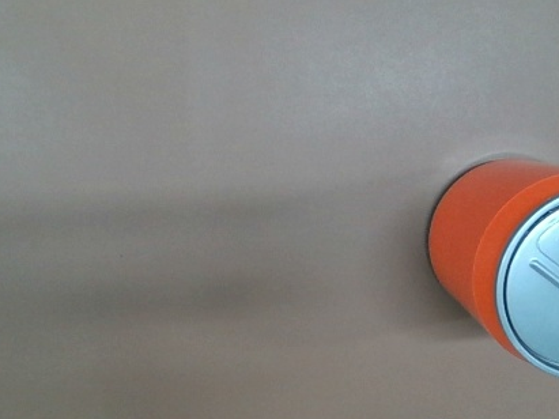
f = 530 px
Q1. Is point (544, 227) nearer to the point the photo was taken from than point (82, 227)?
A1. Yes

Q2. Calculate the distance from point (544, 227) to point (295, 310). Round it. Reply in plain English.
A2. A string stretched from point (544, 227) to point (295, 310) would measure 12 in.

Q3. camera distance: point (544, 299) less than point (2, 241)?
A3. Yes

Q4. I want to know how far point (78, 78) is from the camera. Round it. Reply in plain English.
A4. From where the picture was taken, point (78, 78) is about 23 in away.

Q5. What's the camera's distance to point (178, 40)? Round it. Reply in plain English.
A5. The camera sees point (178, 40) at a depth of 23 in.

Q6. Determine whether point (295, 310) is located at a distance greater than 40 in from the camera.
A6. No

Q7. Report the point-to-point distance between point (2, 241) and point (544, 299). Round it. Reply in plain English.
A7. Measured in 3D, the distance from point (2, 241) to point (544, 299) is 23 in.

Q8. How far do you reckon point (178, 40) is from point (78, 78)? Round it. Reply in plain English.
A8. A string stretched from point (178, 40) to point (78, 78) would measure 5 in.

